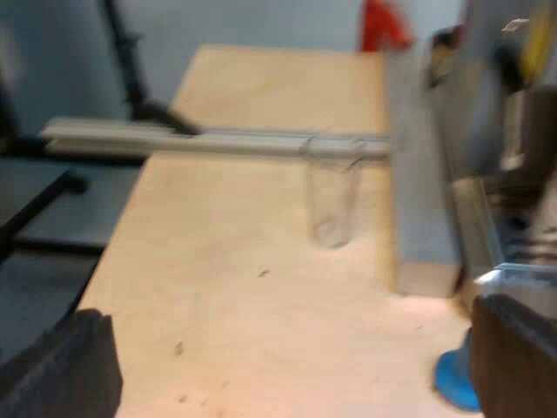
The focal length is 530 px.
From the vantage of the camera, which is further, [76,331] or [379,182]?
[379,182]

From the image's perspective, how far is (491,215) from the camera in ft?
1.59

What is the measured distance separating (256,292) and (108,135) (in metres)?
0.29

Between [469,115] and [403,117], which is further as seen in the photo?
[403,117]

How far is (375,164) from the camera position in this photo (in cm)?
62.6

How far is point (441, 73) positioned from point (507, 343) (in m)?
0.63

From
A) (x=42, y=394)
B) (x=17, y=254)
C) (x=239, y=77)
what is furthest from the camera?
(x=17, y=254)

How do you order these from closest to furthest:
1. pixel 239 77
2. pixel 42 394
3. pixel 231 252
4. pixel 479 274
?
pixel 42 394
pixel 479 274
pixel 231 252
pixel 239 77

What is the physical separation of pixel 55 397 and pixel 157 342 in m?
0.38

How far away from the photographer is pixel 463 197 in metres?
0.51

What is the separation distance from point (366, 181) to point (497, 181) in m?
0.14

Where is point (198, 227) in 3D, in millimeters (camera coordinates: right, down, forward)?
(-91, 6, 552)

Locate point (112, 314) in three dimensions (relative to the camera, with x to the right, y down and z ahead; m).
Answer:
(-0.155, 0.083, 0.476)

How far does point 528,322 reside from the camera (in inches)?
3.85

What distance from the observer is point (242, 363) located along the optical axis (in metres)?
0.44

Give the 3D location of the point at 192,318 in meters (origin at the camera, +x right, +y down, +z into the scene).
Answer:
(-0.083, 0.086, 0.472)

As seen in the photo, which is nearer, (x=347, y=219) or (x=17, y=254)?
(x=347, y=219)

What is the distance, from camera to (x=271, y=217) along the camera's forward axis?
0.56 meters

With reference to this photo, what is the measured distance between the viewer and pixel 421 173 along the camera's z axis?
1.779 feet

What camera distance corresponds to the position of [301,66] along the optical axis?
31.24 inches

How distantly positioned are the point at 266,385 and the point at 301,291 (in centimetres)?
9.9

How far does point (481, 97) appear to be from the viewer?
48.2 centimetres

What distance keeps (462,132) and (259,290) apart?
250mm
